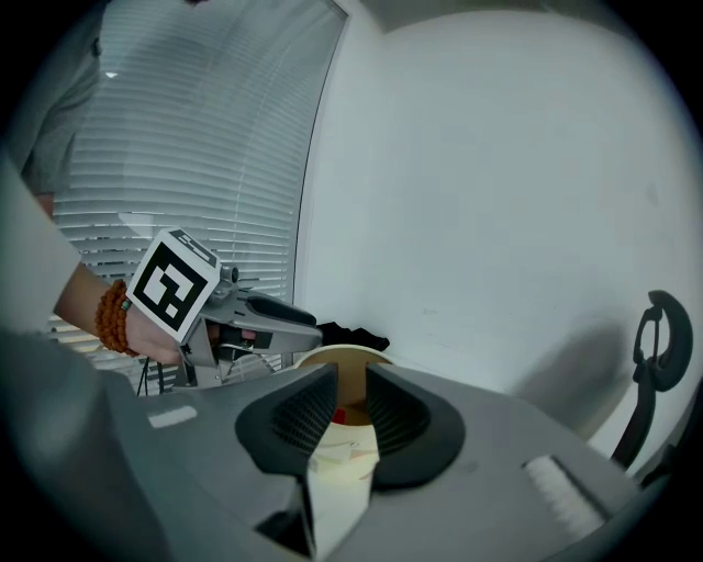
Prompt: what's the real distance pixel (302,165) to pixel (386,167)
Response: approximately 34.9 cm

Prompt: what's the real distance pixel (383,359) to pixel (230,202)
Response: approximately 46.7 cm

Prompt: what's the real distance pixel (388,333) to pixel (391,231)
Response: approximately 38.6 cm

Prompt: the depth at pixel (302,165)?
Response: approximately 40.5 cm

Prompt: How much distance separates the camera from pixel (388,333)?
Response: approximately 61.4 cm

